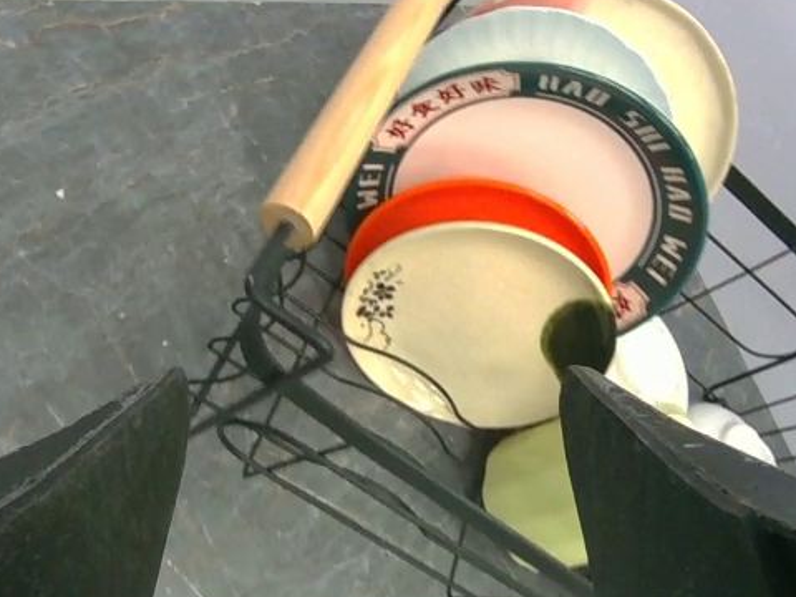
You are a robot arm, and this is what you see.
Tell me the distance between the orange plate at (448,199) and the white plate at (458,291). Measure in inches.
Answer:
2 inches
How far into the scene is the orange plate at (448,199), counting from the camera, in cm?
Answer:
37 centimeters
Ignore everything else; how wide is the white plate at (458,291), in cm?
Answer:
12 centimeters
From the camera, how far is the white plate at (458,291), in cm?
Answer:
39 centimeters
